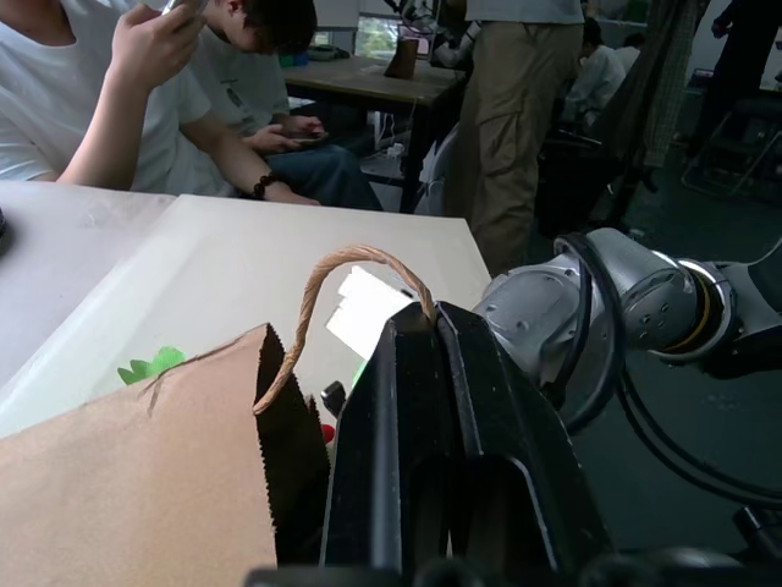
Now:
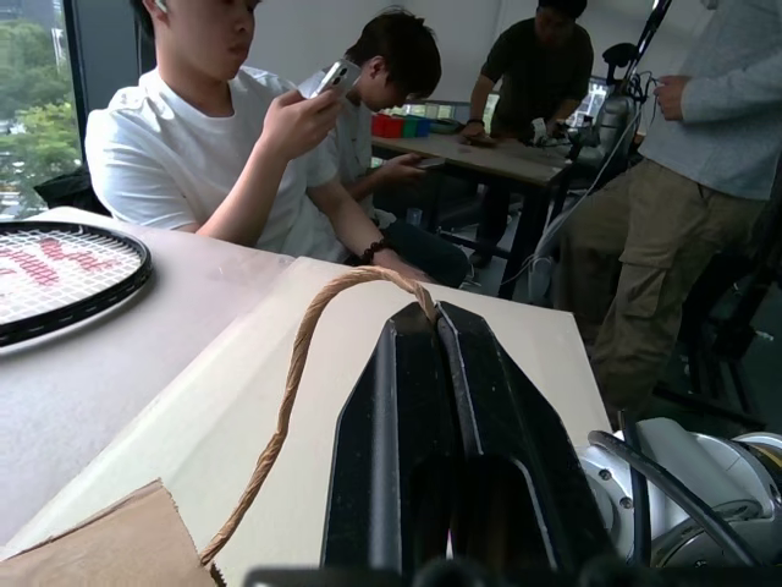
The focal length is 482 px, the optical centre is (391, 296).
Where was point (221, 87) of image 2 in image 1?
[54, 8]
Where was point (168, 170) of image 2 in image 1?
[3, 113]
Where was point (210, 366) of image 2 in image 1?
[96, 313]
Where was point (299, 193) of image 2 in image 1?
[173, 131]
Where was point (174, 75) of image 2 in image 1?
out of view
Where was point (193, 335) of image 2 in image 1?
[70, 285]
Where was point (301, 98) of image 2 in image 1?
[151, 14]
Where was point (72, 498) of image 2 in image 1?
out of view
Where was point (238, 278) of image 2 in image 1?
[114, 222]
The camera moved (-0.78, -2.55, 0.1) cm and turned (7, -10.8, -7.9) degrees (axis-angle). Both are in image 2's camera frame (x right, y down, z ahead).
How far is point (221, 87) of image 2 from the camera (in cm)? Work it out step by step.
Same point in image 1: (54, 8)
Lens distortion: too large to triangulate
Depth by eye ≈ 80.4 cm
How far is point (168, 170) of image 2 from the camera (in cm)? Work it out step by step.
Same point in image 1: (3, 113)
Lens distortion: too large to triangulate
Depth by eye ≈ 73.6 cm
